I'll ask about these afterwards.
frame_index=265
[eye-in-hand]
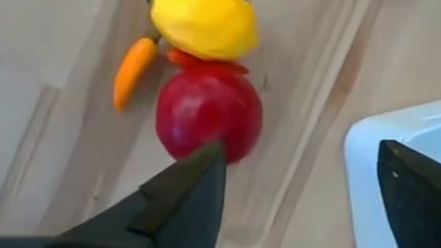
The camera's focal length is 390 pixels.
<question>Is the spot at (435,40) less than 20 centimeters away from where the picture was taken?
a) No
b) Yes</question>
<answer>a) No</answer>
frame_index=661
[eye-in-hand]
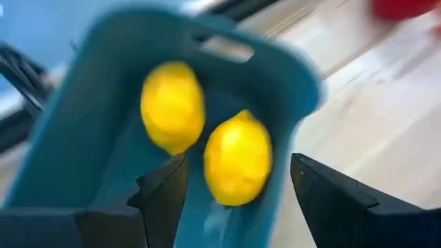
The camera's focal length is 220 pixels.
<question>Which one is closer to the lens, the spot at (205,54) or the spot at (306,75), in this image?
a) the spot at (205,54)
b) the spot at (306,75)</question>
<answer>b) the spot at (306,75)</answer>
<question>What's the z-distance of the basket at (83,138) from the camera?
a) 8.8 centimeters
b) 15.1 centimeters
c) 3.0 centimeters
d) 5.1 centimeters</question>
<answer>b) 15.1 centimeters</answer>
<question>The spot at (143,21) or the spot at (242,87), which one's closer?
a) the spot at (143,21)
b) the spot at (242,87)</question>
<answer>a) the spot at (143,21)</answer>
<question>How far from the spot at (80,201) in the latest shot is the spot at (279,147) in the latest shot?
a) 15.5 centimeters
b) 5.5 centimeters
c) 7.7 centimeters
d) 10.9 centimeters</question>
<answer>a) 15.5 centimeters</answer>
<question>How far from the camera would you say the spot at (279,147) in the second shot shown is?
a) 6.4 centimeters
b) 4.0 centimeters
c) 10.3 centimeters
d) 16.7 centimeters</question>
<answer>d) 16.7 centimeters</answer>
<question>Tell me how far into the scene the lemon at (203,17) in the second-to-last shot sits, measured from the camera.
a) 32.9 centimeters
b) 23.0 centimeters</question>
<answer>b) 23.0 centimeters</answer>
